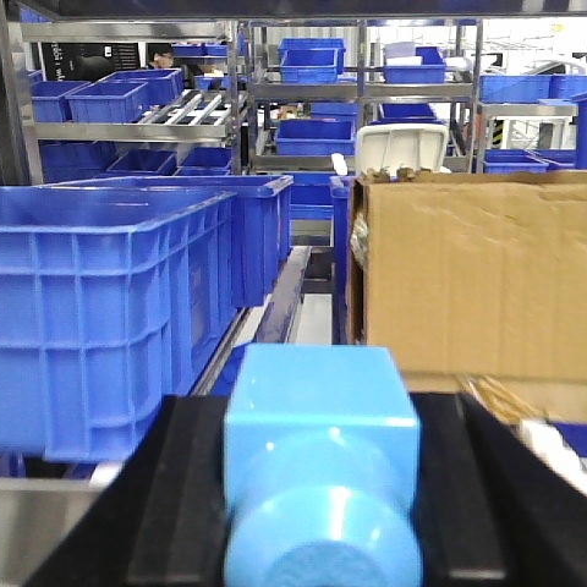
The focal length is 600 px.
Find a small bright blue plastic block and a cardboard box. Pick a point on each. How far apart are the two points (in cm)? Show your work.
Small bright blue plastic block: at (323, 427), depth ≈ 9.2 cm
Cardboard box: at (565, 275), depth ≈ 46.2 cm
Offset in the image plane ≈ 19.1 cm
Depth offset = 46.2 - 9.2 = 37.0 cm
Straight-line distance = √(offset in the image plane² + depth offset²) = √(19.1² + 37.0²) = 41.6 cm
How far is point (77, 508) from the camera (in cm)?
34.5
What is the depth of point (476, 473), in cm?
9.2
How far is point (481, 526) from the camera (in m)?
0.081
